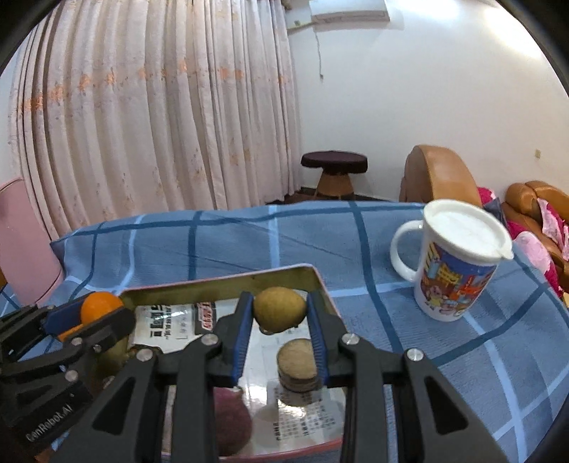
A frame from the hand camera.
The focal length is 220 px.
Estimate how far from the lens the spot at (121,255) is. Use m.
0.270
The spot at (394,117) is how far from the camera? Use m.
1.686
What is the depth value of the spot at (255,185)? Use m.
1.871
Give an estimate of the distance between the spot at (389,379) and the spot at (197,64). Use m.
1.612
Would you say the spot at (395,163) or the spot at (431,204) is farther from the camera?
spot at (395,163)
